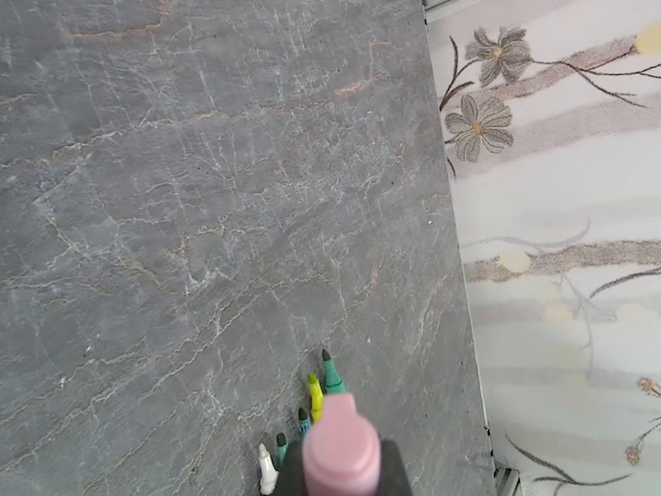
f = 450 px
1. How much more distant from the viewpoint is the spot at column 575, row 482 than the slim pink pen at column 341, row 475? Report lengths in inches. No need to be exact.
25
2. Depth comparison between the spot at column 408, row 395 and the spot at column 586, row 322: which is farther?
spot at column 586, row 322
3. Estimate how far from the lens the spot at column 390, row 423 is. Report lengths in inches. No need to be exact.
17
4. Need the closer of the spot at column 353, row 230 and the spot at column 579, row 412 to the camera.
spot at column 353, row 230
